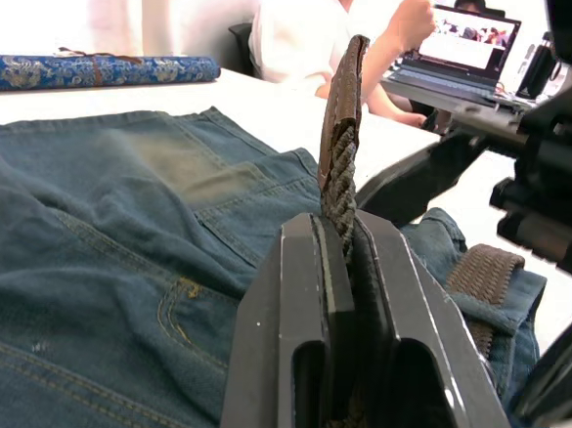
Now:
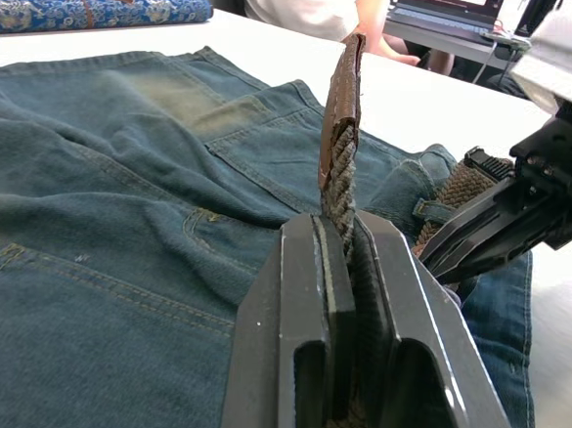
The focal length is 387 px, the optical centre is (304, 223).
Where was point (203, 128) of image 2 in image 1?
[195, 196]
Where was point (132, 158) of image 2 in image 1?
[112, 226]
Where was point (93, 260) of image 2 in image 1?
[52, 349]
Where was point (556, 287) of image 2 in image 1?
hidden
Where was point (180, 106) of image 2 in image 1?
[176, 168]
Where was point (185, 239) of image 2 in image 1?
[158, 327]
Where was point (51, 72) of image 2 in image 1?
[52, 131]
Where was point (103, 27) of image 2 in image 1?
[110, 85]
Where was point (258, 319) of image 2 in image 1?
on the gripper
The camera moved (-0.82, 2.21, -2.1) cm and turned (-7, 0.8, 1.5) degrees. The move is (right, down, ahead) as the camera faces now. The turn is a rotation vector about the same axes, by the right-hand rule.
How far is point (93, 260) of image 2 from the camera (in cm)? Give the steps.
In image 1: (52, 349)
Lens distortion: small
With the camera's turn undone = (52, 349) rotated by (7, -0.8, -1.5) degrees = (55, 306)
Disparity in y = 306 − 260 = 46 px
Pixels from centre = 306 − 223 = 83 px
Depth = (focal length × move down − pixels from centre × move ahead) ÷ disparity = (387 × 2.21 − 83 × (-2.1)) ÷ 46 = (855.27 − (-174.3)) ÷ 46 = 1029.57 ÷ 46 = 22.4 cm
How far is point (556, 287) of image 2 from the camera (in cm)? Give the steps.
In image 1: hidden, so can't triangulate
Depth ≈ 28.9 cm
